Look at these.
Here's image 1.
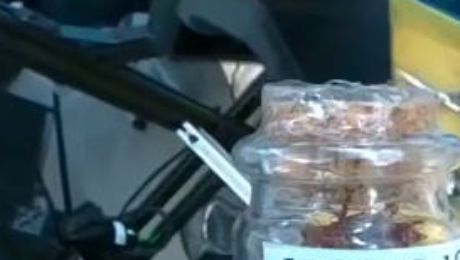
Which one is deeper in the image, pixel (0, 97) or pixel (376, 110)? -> pixel (0, 97)
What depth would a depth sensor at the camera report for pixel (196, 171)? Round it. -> approx. 29 in
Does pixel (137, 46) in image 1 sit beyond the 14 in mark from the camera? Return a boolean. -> true
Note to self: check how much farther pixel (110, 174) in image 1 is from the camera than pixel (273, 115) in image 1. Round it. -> approx. 105 in
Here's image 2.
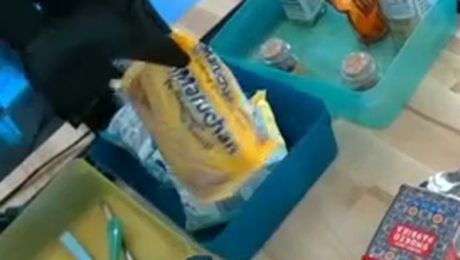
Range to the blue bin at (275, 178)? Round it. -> approx. 20 in
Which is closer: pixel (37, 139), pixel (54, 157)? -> pixel (54, 157)
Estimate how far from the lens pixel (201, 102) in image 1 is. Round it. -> approx. 25 in
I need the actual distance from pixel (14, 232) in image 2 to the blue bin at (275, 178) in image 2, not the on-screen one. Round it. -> approx. 13 in
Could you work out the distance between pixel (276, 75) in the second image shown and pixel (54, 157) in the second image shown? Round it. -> approx. 15 in
